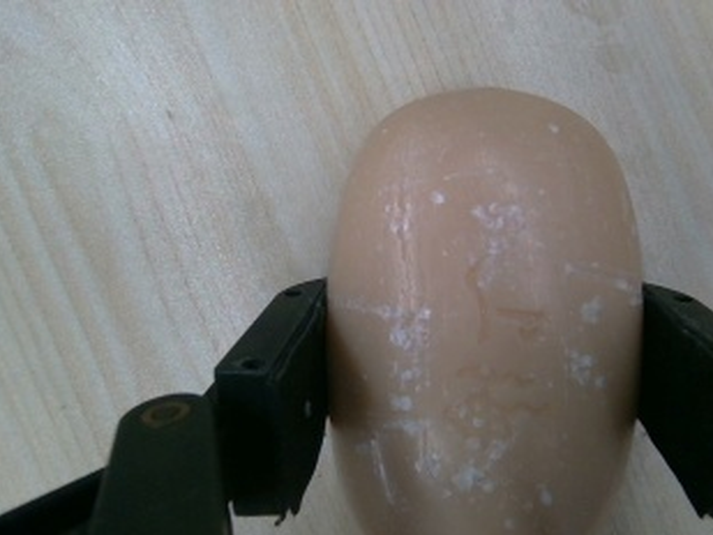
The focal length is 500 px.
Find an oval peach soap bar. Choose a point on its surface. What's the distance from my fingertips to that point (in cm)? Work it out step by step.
Where the fingertips would meet: pixel (470, 305), depth ~ 11.2 cm
Oval peach soap bar: pixel (483, 328), depth ~ 6.9 cm
Forward = object depth - fingertip depth = 6.9 - 11.2 = -4.3 cm
Right of the fingertips ~ -0.2 cm
Down from the fingertips ~ 0.1 cm
Straight-line distance = sqrt(forward**2 + right**2 + down**2) = sqrt((-4.3)**2 + (-0.2)**2 + 0.1**2) = 4.3 cm
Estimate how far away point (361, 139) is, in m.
0.107
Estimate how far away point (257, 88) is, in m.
0.105
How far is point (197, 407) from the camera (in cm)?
6.4
